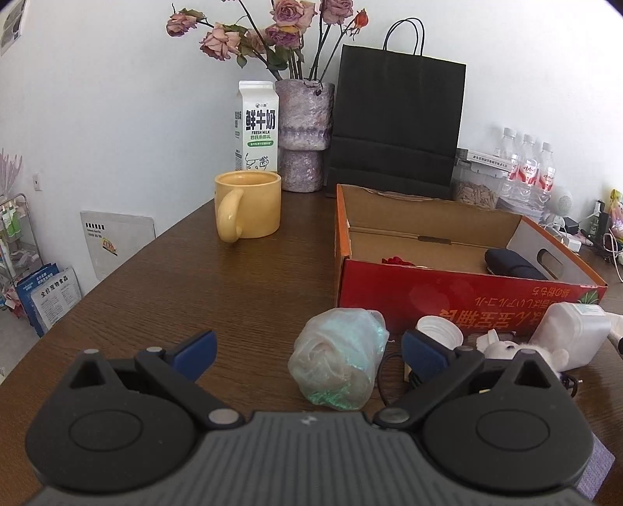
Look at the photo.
In the real scene, the yellow mug at (247, 204) and the surface at (446, 401) are separated by 13.5 in, point to point.
Taking depth into account, the surface at (388, 303) and the surface at (269, 290) are 4.9 in apart.
As far as I can tell, the yellow mug at (247, 204) is 14.5 in from the camera.
The 3D distance between the surface at (346, 387) and the surface at (428, 124) comes to 20.6 in.
Measured point to point, the surface at (145, 257) and the surface at (274, 303) are 7.6 in apart.
Of the surface at (388, 303) and the surface at (145, 257), the one in front from the camera's view is the surface at (388, 303).
